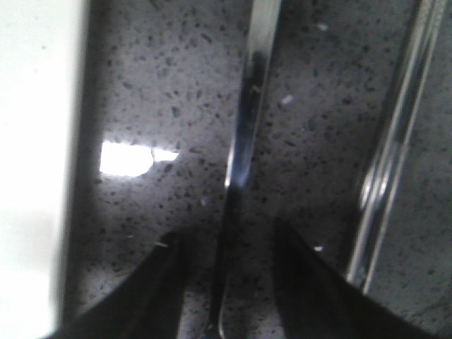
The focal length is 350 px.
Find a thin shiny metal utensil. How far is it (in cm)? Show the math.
Location: (382, 179)
Endpoints: (379, 139), (407, 147)
Size in pixels = √((407 - 379)² + (147 - 139)²) = 29 px
Actual size ≈ 1.0 cm
Depth = focal length · actual size / size in pixels = 350 · 1.0 / 29 = 12.1 cm
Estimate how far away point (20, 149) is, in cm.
11.4
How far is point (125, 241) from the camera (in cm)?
12.4
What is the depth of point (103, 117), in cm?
11.4
